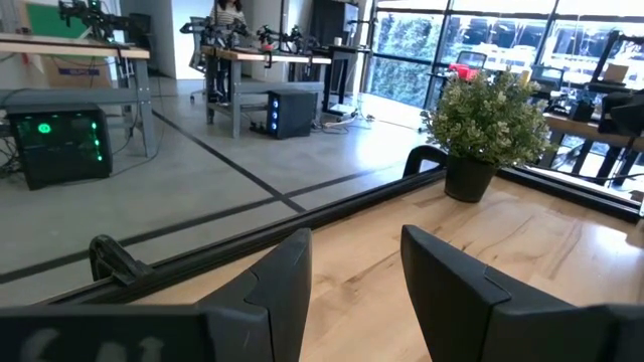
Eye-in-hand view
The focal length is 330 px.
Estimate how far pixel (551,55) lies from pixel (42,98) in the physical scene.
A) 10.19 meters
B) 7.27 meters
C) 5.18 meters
C
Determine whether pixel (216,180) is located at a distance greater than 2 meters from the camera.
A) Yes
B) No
A
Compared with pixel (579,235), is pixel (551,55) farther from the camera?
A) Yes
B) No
A
